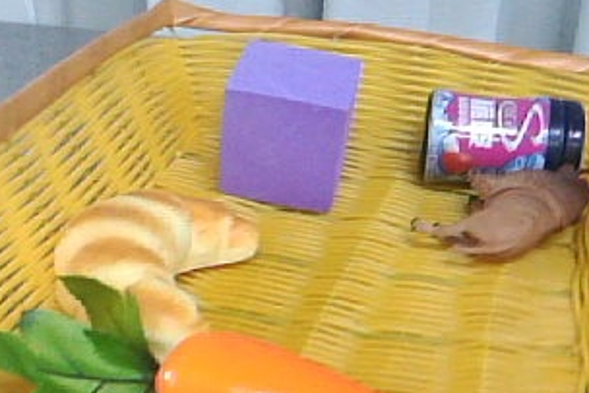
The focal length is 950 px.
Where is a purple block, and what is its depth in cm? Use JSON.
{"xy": [289, 109], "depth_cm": 44.5}
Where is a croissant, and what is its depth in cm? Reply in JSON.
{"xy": [134, 241], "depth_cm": 36.6}
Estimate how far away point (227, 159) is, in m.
0.467
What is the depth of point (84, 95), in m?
0.444
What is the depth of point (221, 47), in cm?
53.5
